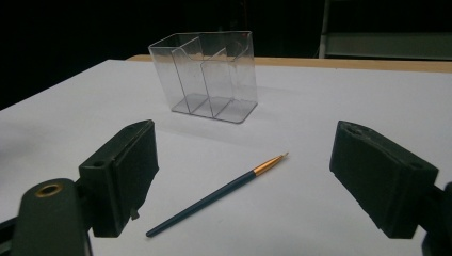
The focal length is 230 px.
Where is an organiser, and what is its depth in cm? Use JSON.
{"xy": [220, 86], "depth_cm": 28.0}
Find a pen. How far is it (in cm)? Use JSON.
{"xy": [264, 168], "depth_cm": 22.7}
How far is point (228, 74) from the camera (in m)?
0.262
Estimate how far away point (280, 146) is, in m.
0.258
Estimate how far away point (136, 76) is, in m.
0.516
